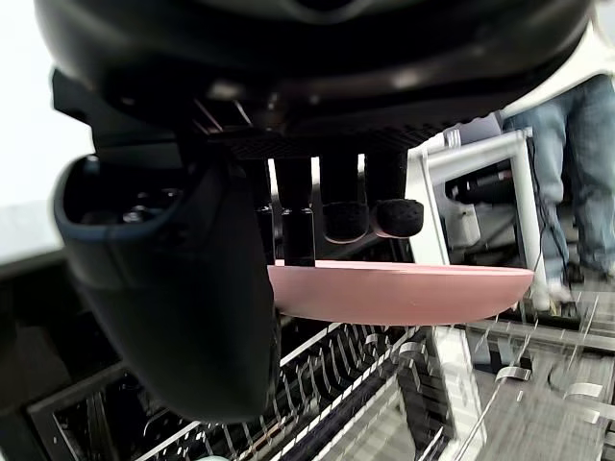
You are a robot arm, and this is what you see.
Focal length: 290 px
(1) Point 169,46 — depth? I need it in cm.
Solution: 4.2 centimetres.
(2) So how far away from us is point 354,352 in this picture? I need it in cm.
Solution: 48.0 centimetres.
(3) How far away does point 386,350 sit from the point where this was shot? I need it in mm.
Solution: 525 millimetres.
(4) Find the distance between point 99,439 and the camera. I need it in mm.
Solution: 273 millimetres.
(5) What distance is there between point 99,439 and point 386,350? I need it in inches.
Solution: 16.7 inches.
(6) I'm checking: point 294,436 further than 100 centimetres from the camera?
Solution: No.
